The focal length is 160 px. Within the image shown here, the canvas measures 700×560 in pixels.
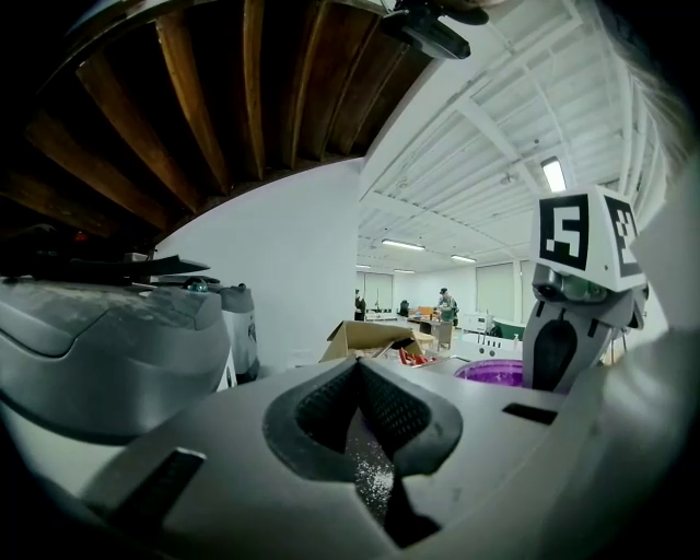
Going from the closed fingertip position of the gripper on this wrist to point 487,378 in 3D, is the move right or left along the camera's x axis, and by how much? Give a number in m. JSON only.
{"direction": "right", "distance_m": 0.169}

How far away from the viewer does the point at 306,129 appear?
0.920m

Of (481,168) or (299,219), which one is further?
(481,168)

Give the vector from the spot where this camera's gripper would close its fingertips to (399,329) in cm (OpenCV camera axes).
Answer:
(30.3, 29.6, 97.2)

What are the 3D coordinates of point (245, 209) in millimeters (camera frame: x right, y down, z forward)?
(-827, -529, 1074)

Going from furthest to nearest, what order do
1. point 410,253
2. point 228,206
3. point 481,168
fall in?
1. point 410,253
2. point 481,168
3. point 228,206

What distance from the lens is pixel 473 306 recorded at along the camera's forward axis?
178.85 inches

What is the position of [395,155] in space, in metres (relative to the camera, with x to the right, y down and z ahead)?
(0.380, -1.140, 1.302)

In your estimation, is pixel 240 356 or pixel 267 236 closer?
pixel 240 356

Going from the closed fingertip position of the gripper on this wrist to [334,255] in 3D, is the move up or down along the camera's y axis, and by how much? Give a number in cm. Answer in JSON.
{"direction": "up", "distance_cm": 26.1}

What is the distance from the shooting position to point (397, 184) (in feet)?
6.720

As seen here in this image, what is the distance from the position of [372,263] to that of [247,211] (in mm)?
3759

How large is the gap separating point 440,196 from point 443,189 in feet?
0.551

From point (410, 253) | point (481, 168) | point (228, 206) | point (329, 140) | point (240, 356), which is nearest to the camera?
point (240, 356)

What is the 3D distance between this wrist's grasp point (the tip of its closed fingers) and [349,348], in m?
0.901

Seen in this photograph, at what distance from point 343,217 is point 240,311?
1170 millimetres

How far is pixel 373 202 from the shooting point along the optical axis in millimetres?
2354

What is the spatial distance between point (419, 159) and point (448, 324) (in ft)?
11.891

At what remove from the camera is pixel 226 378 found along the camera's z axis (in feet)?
0.722

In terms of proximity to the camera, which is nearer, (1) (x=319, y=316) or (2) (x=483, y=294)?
(1) (x=319, y=316)

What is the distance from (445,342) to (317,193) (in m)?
4.130

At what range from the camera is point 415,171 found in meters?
1.744

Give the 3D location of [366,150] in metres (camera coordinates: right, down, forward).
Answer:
(0.129, -1.309, 1.434)

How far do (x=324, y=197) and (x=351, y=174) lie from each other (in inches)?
16.60

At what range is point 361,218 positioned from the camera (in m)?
3.077

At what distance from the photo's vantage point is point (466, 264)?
15.639ft

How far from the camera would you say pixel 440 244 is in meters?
3.994
